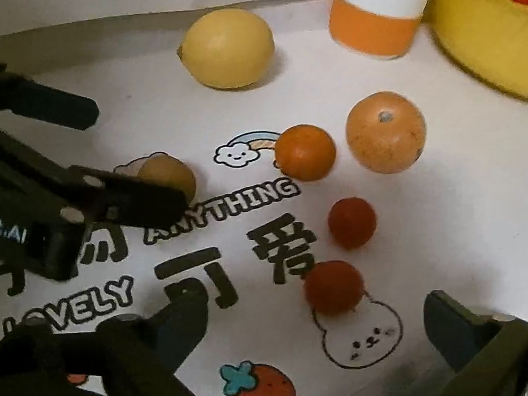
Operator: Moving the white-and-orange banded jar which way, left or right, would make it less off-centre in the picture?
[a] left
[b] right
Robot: a
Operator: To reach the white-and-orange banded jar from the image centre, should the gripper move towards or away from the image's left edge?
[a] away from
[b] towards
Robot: a
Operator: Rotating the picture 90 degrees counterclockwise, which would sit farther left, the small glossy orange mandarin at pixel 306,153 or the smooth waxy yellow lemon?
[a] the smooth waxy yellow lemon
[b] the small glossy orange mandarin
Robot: a
